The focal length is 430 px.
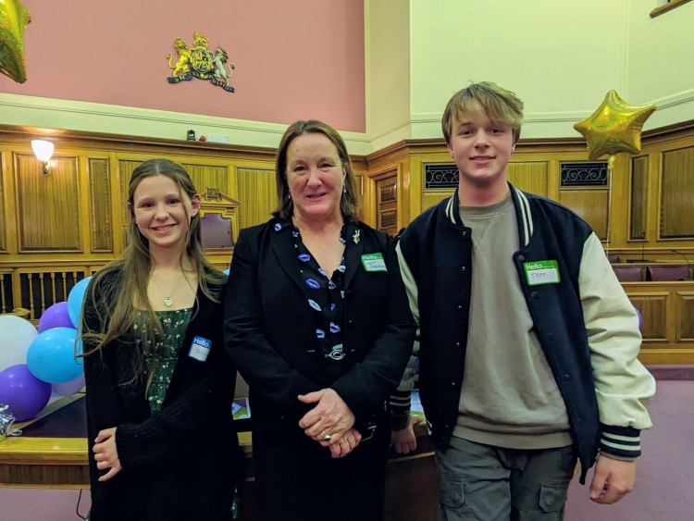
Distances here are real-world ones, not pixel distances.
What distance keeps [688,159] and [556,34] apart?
8.91 ft

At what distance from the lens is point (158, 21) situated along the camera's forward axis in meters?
6.42

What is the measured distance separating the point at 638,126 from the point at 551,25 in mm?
2506

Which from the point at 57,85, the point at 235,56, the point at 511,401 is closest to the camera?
the point at 511,401

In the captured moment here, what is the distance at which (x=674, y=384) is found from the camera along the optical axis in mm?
4008

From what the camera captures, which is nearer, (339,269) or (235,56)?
(339,269)

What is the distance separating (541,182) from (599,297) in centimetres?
640

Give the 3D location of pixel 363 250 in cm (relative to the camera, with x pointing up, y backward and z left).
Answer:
(3, -115, -4)

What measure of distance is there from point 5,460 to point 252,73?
6795 mm

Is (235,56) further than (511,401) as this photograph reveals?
Yes

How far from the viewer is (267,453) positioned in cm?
106

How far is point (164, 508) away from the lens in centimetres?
109

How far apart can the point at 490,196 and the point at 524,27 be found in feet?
22.9

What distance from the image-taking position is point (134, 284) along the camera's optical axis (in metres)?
1.20

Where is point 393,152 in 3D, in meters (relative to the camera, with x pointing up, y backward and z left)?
(1.80, -7.10, -0.78)

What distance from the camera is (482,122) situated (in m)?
1.09

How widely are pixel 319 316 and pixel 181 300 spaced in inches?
17.0

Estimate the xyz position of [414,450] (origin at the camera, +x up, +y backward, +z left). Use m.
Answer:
(-0.63, -1.43, -0.22)

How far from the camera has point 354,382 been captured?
1.00 meters

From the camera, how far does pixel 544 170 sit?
6.80m

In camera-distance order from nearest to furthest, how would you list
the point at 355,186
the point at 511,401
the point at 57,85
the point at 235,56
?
the point at 511,401 < the point at 355,186 < the point at 57,85 < the point at 235,56

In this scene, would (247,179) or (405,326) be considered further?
(247,179)

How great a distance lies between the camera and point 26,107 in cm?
568
